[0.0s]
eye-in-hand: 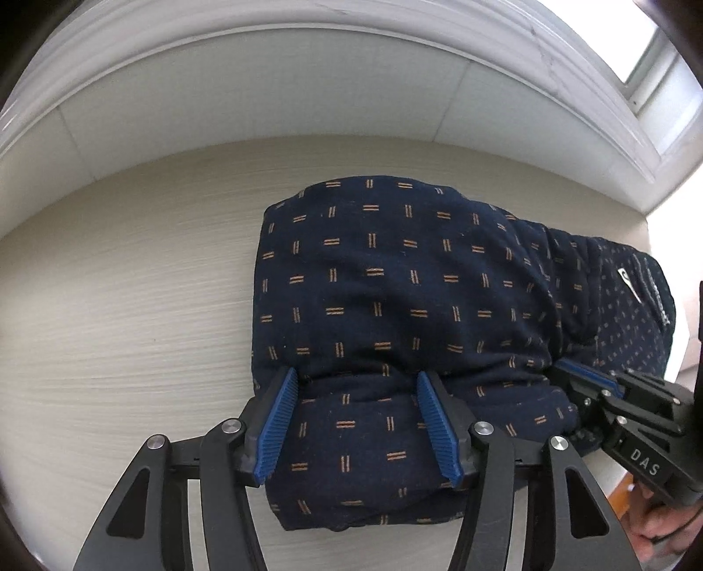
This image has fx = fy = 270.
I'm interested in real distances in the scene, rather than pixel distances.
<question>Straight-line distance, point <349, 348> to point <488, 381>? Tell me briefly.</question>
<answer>Somewhere around 70 millimetres.</answer>
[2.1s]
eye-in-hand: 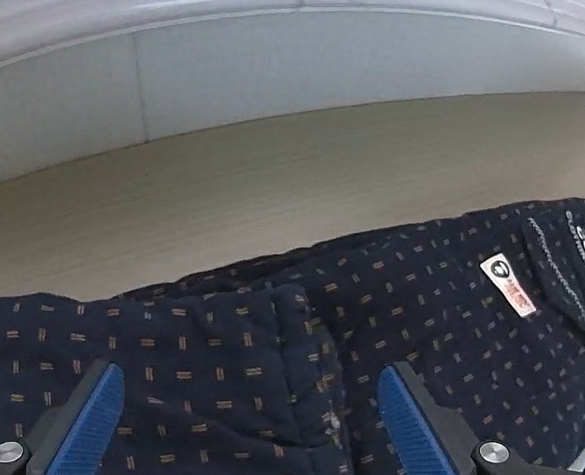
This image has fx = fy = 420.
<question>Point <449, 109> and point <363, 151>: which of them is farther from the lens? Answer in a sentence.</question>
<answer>Point <449, 109> lies farther out.</answer>
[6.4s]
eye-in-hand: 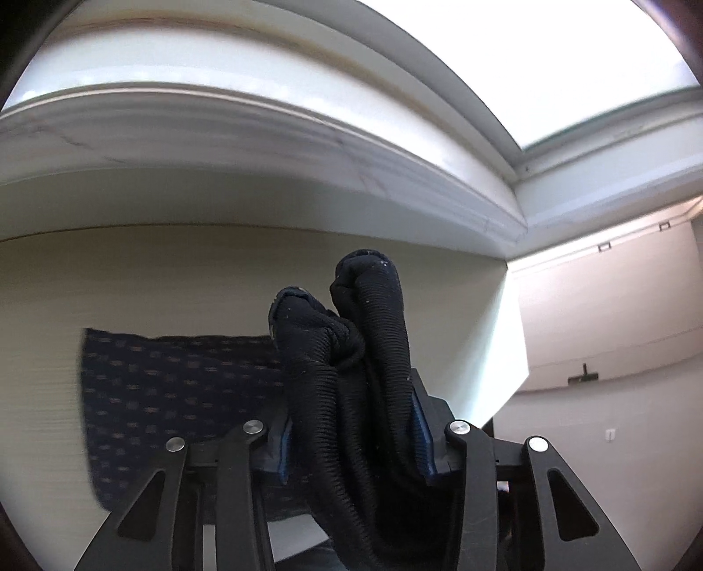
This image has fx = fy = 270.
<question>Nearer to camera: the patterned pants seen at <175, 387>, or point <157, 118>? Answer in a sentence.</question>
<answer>It's point <157, 118>.</answer>
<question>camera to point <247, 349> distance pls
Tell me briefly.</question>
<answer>Looks like 237 millimetres.</answer>
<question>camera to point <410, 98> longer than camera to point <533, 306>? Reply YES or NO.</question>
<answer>NO.</answer>
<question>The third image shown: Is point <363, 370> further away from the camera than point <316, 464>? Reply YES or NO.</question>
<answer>YES.</answer>
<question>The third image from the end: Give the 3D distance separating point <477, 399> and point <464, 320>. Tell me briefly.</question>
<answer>About 39 millimetres apart.</answer>
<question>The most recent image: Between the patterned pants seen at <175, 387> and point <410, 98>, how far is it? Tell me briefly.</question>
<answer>421 millimetres or so.</answer>
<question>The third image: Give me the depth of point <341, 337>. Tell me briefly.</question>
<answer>Maybe 100 millimetres.</answer>
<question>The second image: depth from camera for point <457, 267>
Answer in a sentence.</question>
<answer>Its depth is about 260 millimetres.</answer>
